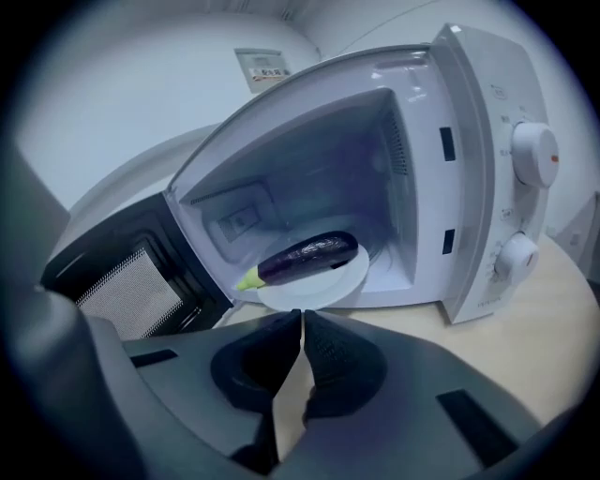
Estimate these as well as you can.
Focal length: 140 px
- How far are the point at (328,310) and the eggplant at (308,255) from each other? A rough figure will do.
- 98 mm.
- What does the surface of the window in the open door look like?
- It has a fine mesh pattern of tiny dots.
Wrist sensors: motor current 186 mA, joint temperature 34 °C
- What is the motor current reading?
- 186 mA
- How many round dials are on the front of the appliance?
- There are two round dials on the front.
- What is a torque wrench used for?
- It is used to tighten bolts or nuts to a specific torque.
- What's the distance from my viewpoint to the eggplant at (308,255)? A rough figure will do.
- 166 mm.
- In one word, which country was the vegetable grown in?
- Unknown
